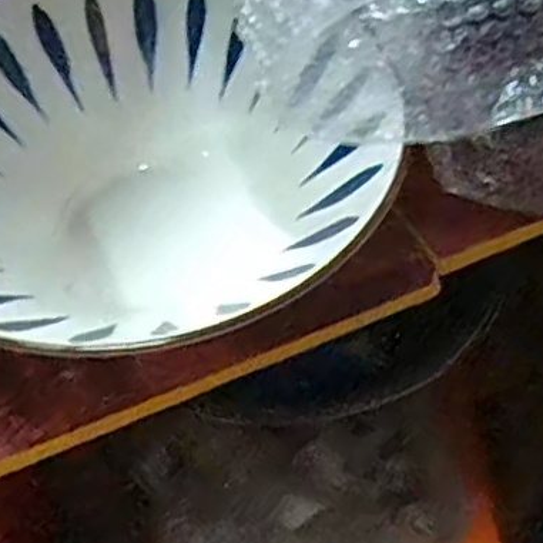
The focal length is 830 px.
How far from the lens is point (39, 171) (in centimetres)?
34.2

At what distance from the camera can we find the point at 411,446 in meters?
0.683

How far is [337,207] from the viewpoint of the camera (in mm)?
296

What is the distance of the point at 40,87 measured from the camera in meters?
0.348

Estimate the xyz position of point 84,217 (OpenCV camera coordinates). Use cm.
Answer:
(-7.8, -2.3, 34.4)

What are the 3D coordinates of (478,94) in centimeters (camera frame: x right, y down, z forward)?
(6.1, -5.3, 25.4)

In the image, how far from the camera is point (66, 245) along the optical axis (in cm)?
33.4

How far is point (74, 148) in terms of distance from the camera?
13.83 inches

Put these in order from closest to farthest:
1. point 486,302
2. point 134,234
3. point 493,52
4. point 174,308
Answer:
point 493,52 → point 174,308 → point 134,234 → point 486,302

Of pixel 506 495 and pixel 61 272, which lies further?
pixel 506 495

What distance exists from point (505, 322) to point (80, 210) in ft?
1.357

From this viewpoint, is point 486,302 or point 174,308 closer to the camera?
point 174,308

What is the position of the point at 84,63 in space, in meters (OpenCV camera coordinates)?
(-0.080, -0.089, 0.354)

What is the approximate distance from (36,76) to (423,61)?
17.4 centimetres

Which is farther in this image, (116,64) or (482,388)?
(482,388)

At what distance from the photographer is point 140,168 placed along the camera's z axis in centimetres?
35.5

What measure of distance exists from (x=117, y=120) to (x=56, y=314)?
10.7 centimetres

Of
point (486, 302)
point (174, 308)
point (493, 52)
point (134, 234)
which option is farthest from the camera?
point (486, 302)

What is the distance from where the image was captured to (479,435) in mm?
676

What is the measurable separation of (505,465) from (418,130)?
19.00 inches

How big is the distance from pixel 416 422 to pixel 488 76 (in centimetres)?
46.8

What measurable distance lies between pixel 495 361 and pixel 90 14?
44.3cm

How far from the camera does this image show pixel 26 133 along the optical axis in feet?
1.125
